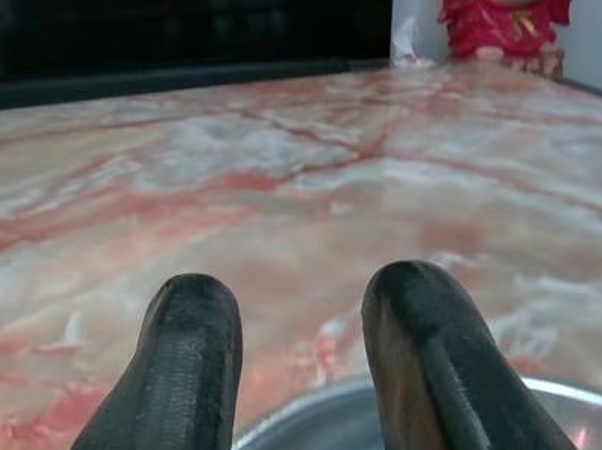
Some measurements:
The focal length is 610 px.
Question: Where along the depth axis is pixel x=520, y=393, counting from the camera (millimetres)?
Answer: approximately 69 millimeters

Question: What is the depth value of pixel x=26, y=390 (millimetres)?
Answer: approximately 266 millimeters

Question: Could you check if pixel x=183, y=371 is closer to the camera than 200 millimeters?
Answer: yes

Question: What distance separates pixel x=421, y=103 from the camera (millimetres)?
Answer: approximately 691 millimeters

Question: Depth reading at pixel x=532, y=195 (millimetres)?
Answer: approximately 449 millimeters

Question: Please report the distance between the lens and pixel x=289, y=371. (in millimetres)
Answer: approximately 274 millimeters

